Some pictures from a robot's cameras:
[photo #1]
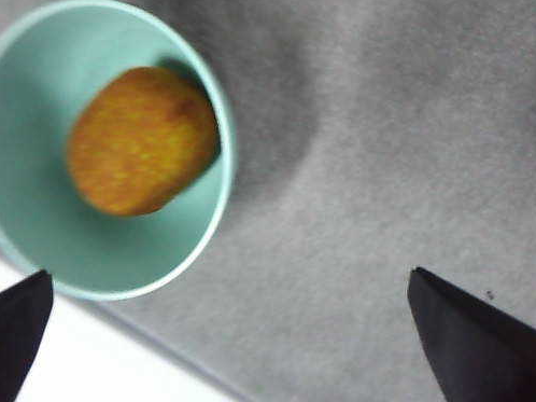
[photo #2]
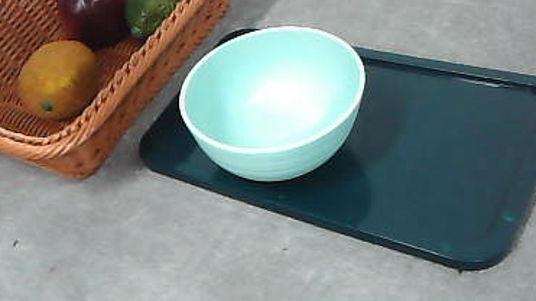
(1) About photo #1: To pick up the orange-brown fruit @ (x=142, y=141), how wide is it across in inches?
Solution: 2.7 in.
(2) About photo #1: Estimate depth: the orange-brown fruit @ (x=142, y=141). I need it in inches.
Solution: 7.7 in.
